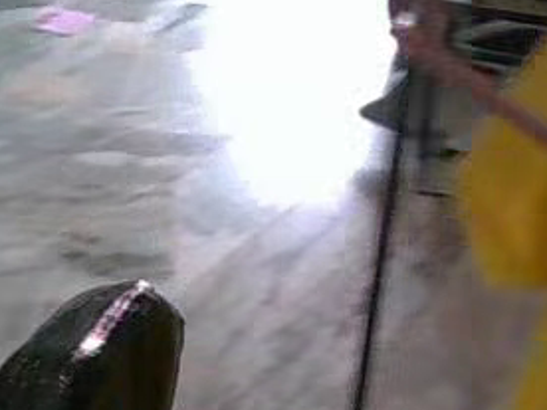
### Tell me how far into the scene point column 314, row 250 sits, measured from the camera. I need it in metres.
1.317 metres.

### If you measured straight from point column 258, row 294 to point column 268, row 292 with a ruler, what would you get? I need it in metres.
0.015 metres.

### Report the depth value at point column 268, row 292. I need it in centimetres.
122.8 centimetres.

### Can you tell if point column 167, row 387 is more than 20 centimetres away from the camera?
Nope.

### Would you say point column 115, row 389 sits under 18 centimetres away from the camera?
Yep.

